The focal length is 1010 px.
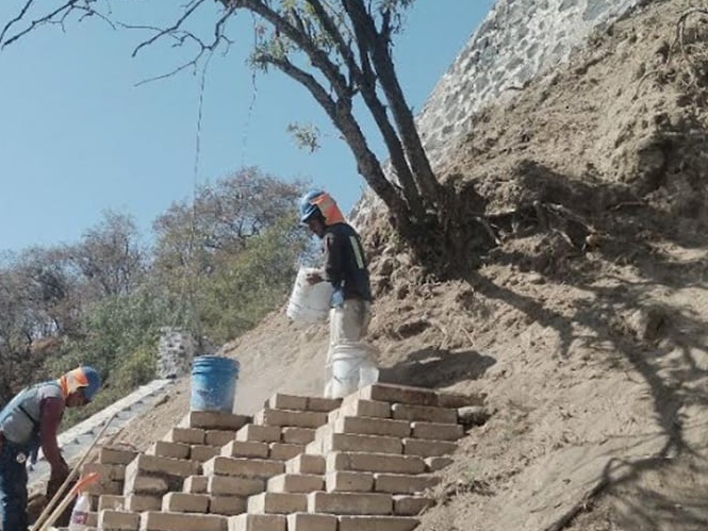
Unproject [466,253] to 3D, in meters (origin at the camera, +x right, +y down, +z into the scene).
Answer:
(0.92, -0.09, 8.26)

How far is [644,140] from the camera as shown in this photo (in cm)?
789

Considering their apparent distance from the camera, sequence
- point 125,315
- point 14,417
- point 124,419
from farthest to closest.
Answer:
1. point 125,315
2. point 124,419
3. point 14,417

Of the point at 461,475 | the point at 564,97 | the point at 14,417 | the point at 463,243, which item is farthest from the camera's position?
the point at 564,97

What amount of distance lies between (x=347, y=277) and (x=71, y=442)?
625 centimetres

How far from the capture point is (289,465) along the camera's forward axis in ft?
18.4

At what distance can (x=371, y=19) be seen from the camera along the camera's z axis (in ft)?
28.3

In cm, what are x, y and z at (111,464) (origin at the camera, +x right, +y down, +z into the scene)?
(-162, 133, 672)

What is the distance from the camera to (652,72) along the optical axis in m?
8.67

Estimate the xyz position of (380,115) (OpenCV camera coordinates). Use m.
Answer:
(0.22, -1.24, 8.39)

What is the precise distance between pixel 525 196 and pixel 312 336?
268 cm

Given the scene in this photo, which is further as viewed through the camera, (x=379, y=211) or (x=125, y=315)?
(x=125, y=315)

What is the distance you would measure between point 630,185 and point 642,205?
259 mm

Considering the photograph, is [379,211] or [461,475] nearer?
[461,475]

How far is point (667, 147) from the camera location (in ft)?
25.7

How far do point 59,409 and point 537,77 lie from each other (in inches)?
260

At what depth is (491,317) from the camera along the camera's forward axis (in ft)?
24.0

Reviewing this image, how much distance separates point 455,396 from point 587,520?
1.95 m

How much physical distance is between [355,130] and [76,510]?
3.70 metres

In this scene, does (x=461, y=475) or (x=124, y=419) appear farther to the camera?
(x=124, y=419)

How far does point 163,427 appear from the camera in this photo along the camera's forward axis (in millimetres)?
10089

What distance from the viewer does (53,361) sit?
27034mm

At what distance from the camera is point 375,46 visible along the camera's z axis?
8505mm
